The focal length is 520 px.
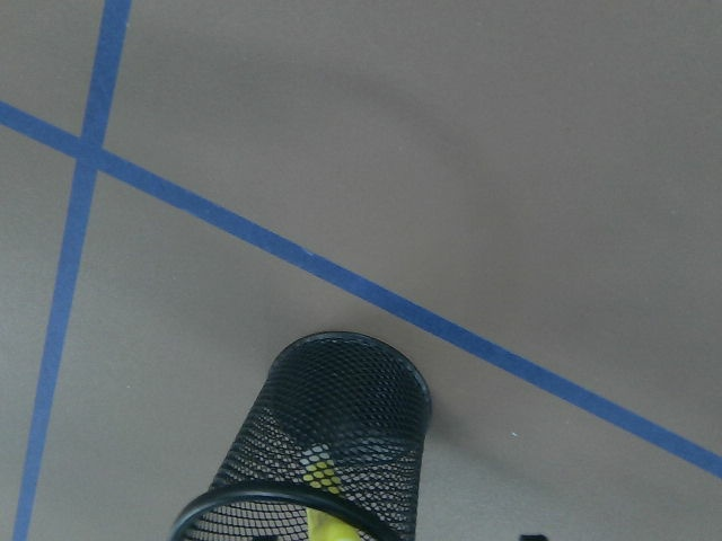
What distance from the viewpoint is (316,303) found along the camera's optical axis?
23.6 cm

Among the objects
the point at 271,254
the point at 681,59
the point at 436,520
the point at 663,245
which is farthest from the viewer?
the point at 436,520

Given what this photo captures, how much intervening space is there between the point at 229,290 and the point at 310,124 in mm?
86

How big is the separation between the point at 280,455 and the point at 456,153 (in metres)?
0.128

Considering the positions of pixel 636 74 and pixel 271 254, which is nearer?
pixel 636 74

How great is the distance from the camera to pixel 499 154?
0.195 meters

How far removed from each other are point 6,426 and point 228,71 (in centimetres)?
25.8

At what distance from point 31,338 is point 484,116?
0.253 meters

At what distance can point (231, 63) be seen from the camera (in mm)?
198

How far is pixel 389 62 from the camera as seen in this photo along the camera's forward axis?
188 mm

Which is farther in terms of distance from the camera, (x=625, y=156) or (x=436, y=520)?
(x=436, y=520)

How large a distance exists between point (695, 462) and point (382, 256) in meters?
0.172

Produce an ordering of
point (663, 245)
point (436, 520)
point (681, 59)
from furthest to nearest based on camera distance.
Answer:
point (436, 520), point (663, 245), point (681, 59)

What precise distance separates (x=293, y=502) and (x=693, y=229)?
0.564 feet

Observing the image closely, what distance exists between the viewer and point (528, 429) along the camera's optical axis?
24.6 cm

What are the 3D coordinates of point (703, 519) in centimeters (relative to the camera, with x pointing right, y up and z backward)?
(16.4, -11.8, -25.0)

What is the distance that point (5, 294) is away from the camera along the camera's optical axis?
26.6cm

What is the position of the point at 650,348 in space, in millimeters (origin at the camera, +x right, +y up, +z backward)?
(120, -32, -218)

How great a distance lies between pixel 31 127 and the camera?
0.223m

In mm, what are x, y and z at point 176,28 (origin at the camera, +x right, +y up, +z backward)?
(-69, 91, -196)

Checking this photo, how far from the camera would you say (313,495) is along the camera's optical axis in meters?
0.162

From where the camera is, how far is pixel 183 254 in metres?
0.237

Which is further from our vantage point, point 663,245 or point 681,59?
point 663,245
